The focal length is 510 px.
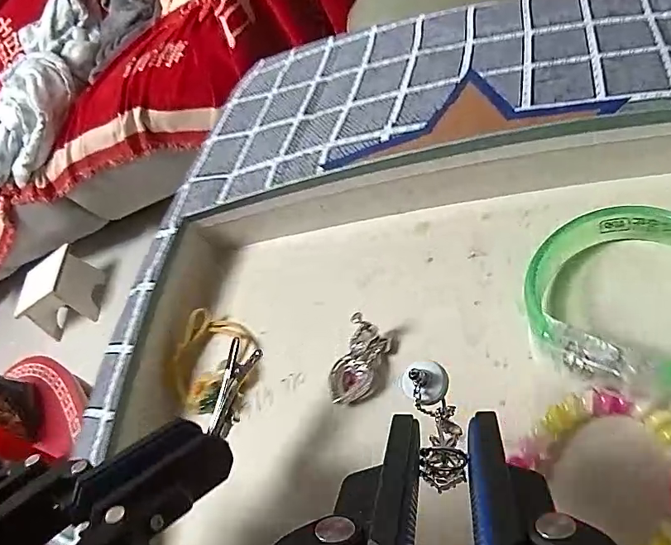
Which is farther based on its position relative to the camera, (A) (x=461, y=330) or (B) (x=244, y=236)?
(B) (x=244, y=236)

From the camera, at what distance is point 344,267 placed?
0.237 metres

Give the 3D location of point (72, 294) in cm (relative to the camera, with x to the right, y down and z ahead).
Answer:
(-82.8, 5.6, 143.8)

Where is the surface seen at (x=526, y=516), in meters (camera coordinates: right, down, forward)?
(0.031, 0.041, 0.074)

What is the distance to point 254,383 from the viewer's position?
228 mm

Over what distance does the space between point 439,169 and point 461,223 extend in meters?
0.026

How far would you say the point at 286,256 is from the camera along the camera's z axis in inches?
10.37

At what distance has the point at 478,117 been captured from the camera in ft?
0.823

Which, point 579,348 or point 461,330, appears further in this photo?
point 461,330

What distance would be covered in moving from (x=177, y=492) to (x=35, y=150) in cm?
130.7

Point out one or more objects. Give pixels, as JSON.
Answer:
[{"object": "pearl-tipped chain charm", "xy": [433, 401]}]

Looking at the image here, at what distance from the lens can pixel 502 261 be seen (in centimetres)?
19.4

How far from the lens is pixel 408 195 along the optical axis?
0.743 ft

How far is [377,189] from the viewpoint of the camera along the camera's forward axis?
229 mm

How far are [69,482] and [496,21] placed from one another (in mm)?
342

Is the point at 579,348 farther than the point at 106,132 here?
No

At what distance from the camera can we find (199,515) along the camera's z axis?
0.206 metres

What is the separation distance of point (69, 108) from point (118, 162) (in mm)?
254
